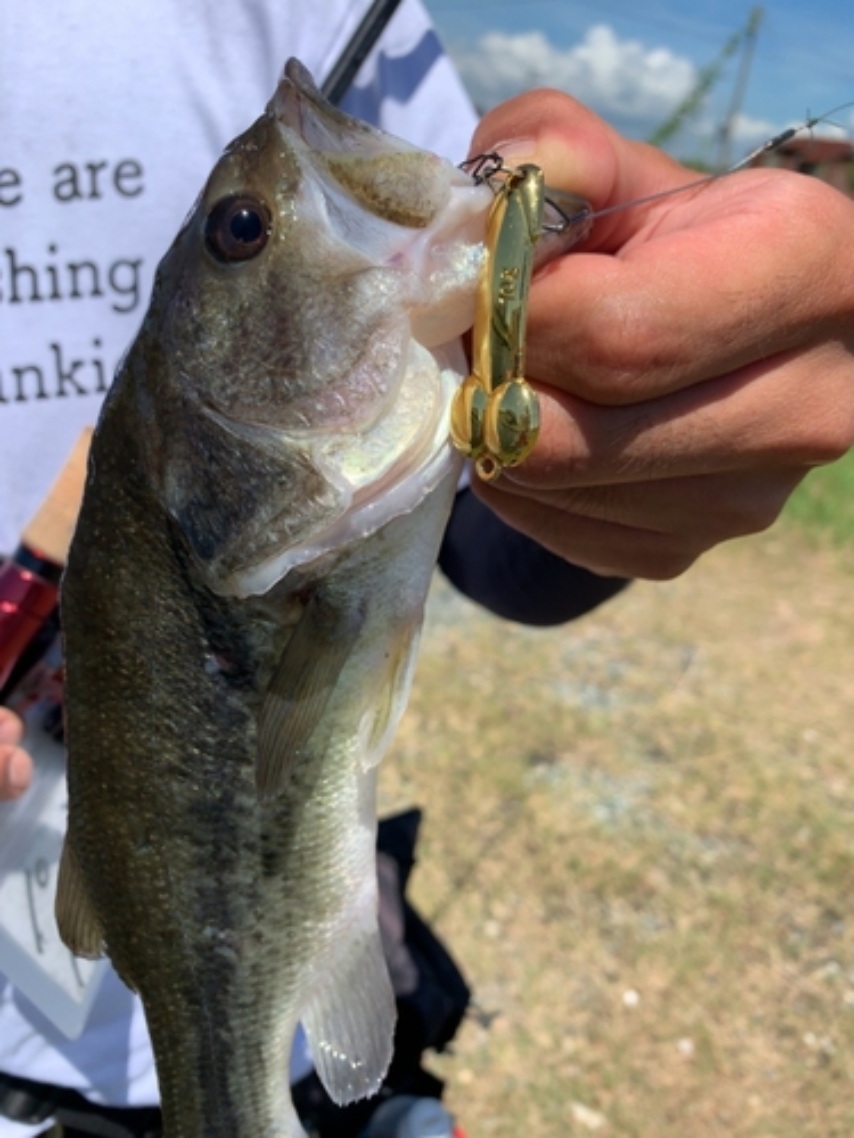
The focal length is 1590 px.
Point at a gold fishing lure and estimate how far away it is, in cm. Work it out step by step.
Position in the image: (502, 335)
Edges: (488, 481), (520, 167)
Apparent size = sqrt((520 - 488)^2 + (481 - 167)^2) = 316 px
Actual size ≈ 6.3 cm
Distance = focal length * actual size / apparent size = 1590 * 6.3 / 316 = 31.7 cm
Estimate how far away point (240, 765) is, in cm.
37.9
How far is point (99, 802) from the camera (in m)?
0.390
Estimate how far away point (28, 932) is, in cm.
46.1
